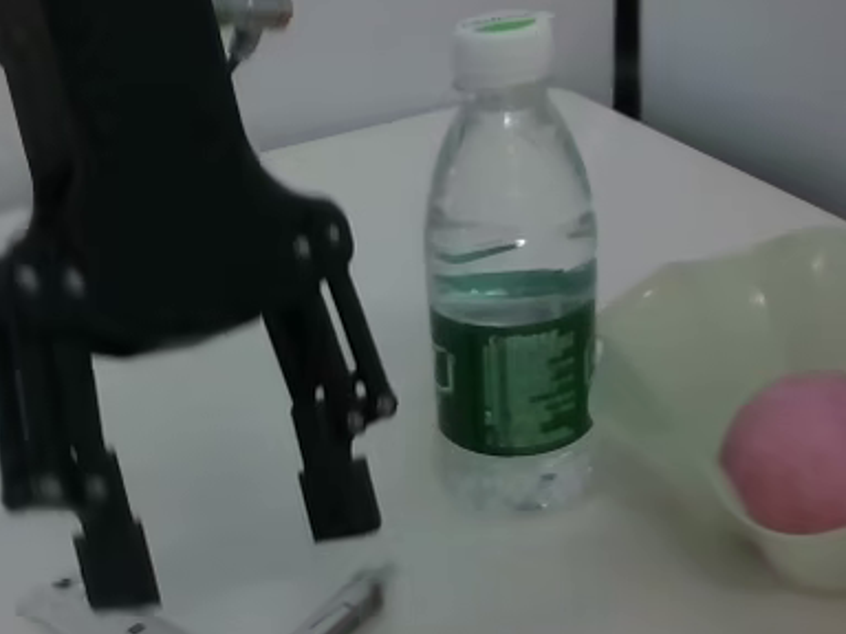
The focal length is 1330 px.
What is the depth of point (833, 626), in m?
0.425
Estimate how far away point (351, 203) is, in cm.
78.3
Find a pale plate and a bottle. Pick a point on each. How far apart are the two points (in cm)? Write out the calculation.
Pale plate: at (820, 300), depth ≈ 53.6 cm
Bottle: at (512, 227), depth ≈ 44.5 cm
Gap in the image plane ≈ 14.0 cm
Depth gap = 53.6 − 44.5 = 9.1 cm
Total distance = √(gap in the image plane² + depth gap²) = √(14.0² + 9.1²) = 16.7 cm
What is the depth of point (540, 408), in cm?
46.9
